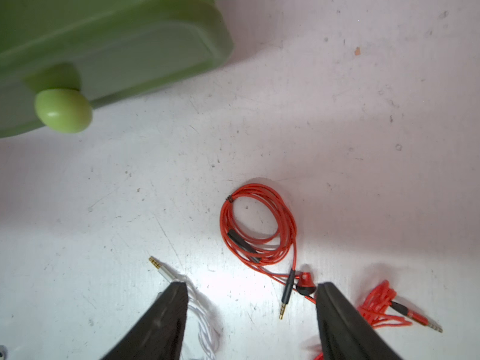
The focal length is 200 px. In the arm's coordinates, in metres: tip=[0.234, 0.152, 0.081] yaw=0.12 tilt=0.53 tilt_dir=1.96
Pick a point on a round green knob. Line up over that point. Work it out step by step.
Round green knob: at (62, 106)
Where the gripper would land: (269, 250)
Offset right in the image: about -0.105 m
Offset up in the image: about 0.086 m
Image right, in the arm's axes = (cos(yaw), sin(yaw)) = (cos(0.12), sin(0.12)) = (0.993, 0.120)
Image up, in the arm's axes = (-sin(yaw), cos(yaw)) = (-0.120, 0.993)
Move = offset right * image right + offset up * image up = -0.105 * (0.993, 0.120) + 0.086 * (-0.120, 0.993) = (-0.115, 0.073) m
Target = tip + move = (0.234, 0.152) + (-0.115, 0.073) = (0.119, 0.225) m
Distance to move = sqrt((-0.115)^2 + 0.073^2) = 0.136 m
Already lined up (within 0.02 m)? 0.136 >= 0.02, so no
